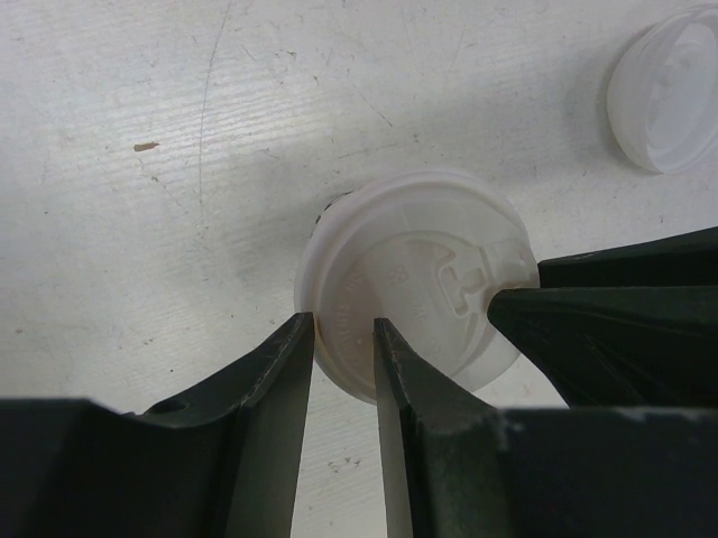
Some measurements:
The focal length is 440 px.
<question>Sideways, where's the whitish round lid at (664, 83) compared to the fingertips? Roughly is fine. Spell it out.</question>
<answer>Right: eighteen centimetres</answer>
